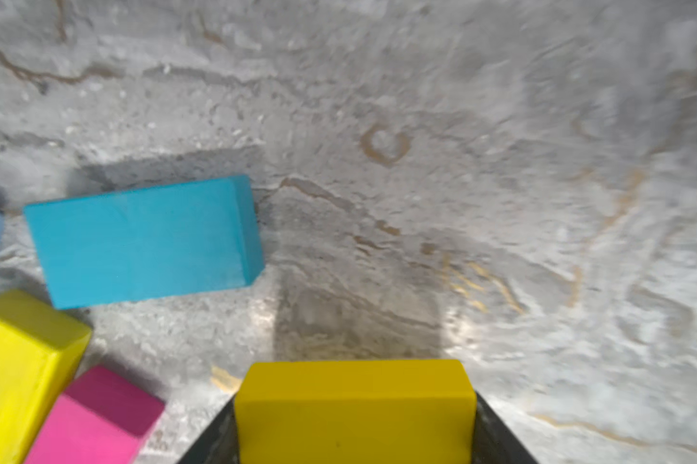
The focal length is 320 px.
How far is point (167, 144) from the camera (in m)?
0.10
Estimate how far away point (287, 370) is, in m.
0.09
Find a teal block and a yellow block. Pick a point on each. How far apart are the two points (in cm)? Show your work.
Teal block: pixel (169, 240), depth ≈ 9.1 cm
Yellow block: pixel (346, 428), depth ≈ 8.2 cm
Gap across the image ≈ 6.7 cm
Depth gap = 9.1 - 8.2 = 0.9 cm
Distance = √(gap across the image² + depth gap²) = √(6.7² + 0.9²) = 6.8 cm
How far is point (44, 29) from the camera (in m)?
0.09
